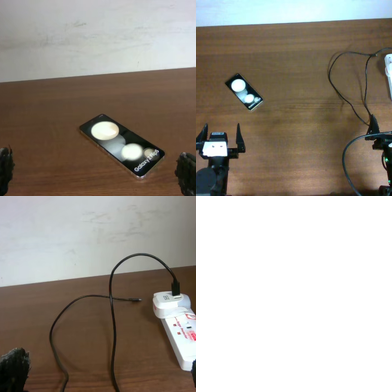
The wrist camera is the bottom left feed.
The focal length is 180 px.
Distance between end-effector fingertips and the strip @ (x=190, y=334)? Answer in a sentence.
Right now, the strip @ (x=190, y=334) is 25.2 centimeters from the gripper tips.

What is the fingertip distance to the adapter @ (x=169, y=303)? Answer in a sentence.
Measured at the fingertips, my distance to the adapter @ (x=169, y=303) is 27.1 centimeters.

